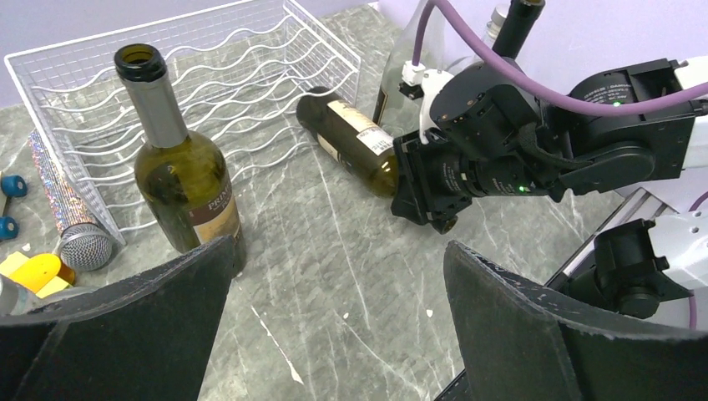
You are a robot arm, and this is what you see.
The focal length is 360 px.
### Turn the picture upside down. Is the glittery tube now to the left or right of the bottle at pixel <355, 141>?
right

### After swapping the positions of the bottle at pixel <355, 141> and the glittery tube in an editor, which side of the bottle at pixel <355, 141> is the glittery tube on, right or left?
right

